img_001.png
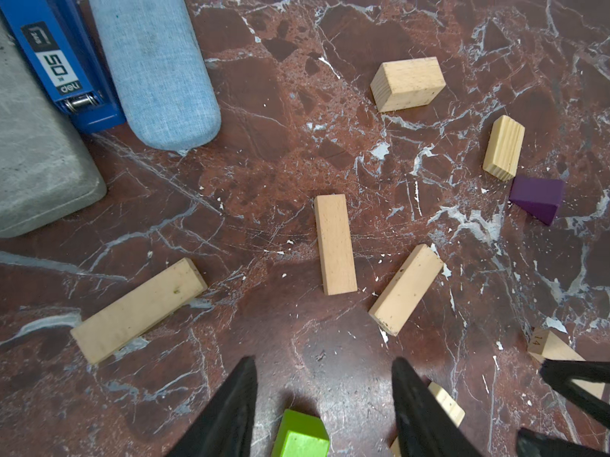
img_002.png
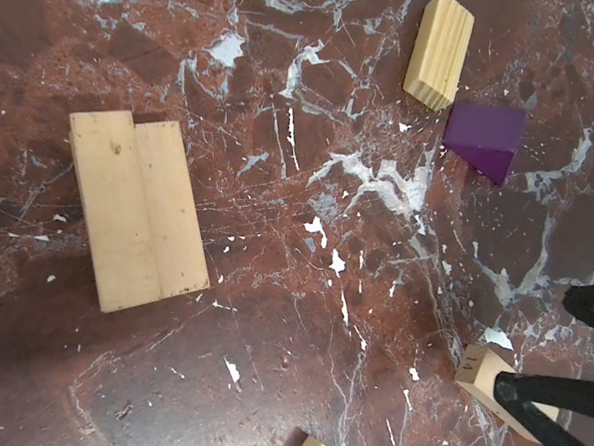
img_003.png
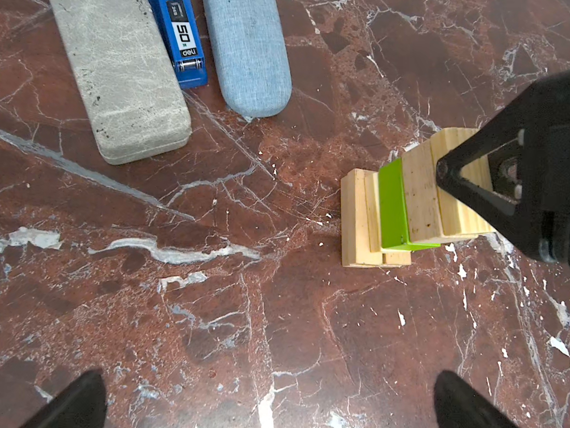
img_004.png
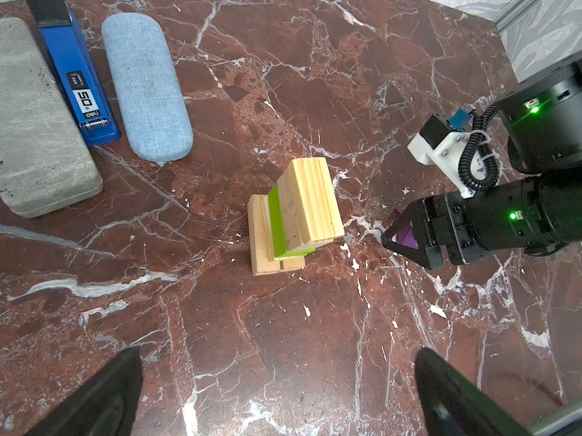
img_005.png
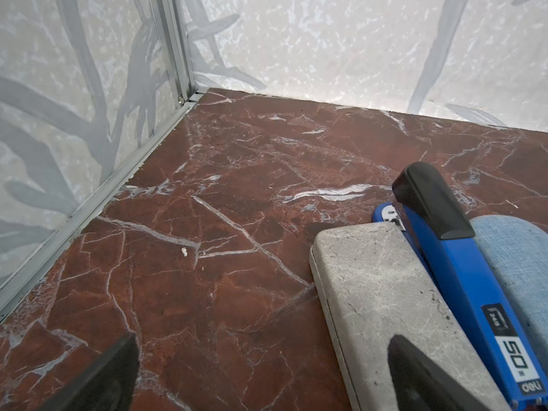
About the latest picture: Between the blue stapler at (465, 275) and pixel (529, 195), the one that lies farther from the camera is pixel (529, 195).
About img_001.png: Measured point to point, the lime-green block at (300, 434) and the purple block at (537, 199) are 29.3 cm apart.
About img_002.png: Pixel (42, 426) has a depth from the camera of 15.6 cm.
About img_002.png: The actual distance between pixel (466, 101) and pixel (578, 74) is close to 12.6 cm.
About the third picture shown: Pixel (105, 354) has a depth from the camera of 22.4 cm.
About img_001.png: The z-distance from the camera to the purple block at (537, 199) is 24.1 cm.
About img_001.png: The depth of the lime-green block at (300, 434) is 16.7 cm.
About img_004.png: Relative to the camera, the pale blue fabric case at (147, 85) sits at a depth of 25.6 cm.
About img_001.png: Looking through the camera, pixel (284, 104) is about 23.6 cm away.
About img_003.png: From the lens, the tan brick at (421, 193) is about 21.7 cm away.
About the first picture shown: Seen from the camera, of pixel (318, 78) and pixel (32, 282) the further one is pixel (318, 78).
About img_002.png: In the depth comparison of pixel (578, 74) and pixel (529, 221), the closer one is pixel (529, 221).
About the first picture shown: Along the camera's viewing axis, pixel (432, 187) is 24.5 cm out.
